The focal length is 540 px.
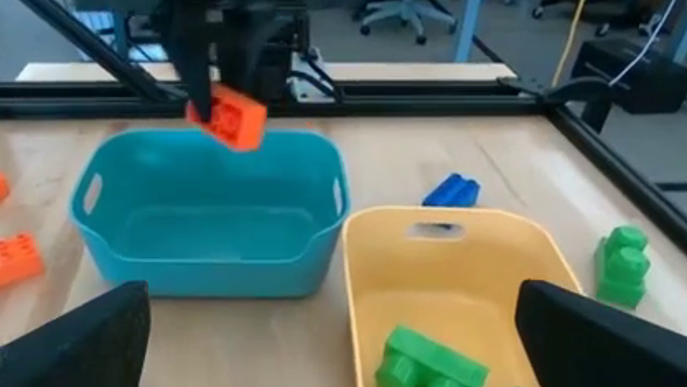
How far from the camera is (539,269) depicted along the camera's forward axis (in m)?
0.375

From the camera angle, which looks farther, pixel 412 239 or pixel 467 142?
pixel 467 142

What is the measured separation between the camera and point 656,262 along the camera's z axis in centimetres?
49.1

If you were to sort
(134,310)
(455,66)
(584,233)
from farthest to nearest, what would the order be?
(455,66), (584,233), (134,310)

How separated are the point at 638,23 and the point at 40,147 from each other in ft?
13.785

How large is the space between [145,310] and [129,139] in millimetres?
374

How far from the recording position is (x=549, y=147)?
2.142 feet

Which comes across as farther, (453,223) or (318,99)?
(318,99)

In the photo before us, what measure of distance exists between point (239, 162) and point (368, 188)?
0.141 metres

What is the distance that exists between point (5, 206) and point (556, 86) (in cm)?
66.2

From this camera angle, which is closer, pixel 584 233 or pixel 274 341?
pixel 274 341

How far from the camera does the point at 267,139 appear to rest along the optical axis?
463 millimetres

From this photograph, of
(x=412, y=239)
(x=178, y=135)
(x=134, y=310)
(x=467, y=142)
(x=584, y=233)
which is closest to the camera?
(x=134, y=310)

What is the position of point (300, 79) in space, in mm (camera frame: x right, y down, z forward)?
(-56, -145, 679)

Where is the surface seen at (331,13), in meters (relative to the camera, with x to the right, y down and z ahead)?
(-0.095, -1.296, 3.879)

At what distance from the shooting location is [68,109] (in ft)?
1.989

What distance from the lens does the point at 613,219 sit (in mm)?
540

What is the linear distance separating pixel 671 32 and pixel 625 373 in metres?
3.603

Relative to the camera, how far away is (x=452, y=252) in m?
0.404

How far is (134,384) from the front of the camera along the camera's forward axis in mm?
92

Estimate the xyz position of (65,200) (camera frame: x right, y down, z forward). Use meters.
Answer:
(-0.266, 0.006, 0.480)

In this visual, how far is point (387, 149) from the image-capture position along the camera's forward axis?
2.020 feet

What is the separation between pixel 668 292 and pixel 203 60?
0.410 metres
